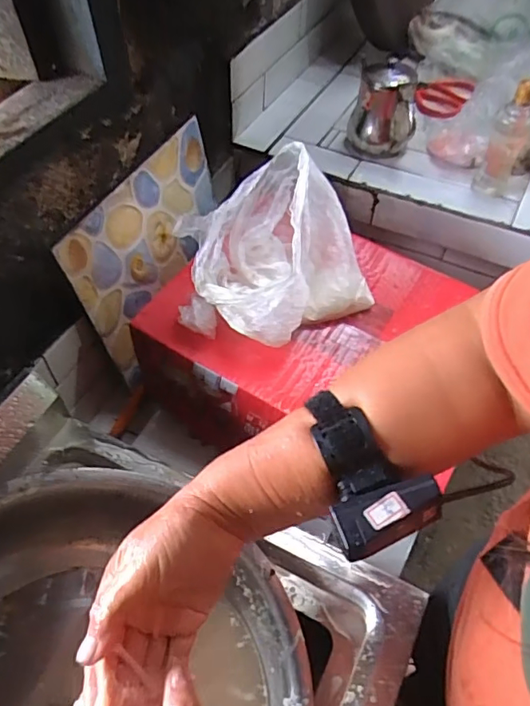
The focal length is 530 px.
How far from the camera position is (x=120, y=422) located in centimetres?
74.5

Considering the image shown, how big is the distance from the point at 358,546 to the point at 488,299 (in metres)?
0.172

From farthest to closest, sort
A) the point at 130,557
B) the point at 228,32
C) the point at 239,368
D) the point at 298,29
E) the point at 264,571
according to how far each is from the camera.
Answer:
the point at 298,29, the point at 228,32, the point at 239,368, the point at 264,571, the point at 130,557

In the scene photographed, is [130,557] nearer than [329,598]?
Yes

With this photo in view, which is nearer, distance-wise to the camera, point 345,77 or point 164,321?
point 164,321

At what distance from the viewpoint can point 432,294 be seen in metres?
0.702

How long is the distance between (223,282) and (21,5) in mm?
338

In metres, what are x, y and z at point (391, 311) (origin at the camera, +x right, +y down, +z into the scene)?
(0.161, -0.051, 0.681)

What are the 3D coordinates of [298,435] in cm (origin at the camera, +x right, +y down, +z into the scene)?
(2.2, 5.5, 34.4)

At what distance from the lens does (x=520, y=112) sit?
71.5cm

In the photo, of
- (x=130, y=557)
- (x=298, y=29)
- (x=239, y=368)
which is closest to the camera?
(x=130, y=557)

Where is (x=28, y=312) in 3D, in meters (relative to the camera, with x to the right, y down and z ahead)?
(-0.261, -0.044, 0.580)

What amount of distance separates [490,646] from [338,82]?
0.958 meters

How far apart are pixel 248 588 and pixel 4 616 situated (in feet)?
0.822

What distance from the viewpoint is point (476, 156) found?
32.08 inches

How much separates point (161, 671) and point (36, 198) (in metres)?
0.449

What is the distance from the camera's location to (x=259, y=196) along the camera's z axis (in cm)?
62.2

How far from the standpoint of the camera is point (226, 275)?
0.605 meters

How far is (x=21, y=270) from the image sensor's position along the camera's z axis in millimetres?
548

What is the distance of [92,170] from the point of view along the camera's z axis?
0.599 m

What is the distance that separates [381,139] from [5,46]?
0.507 meters

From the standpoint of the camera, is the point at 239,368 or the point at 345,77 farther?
the point at 345,77

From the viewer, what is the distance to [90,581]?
0.550 m
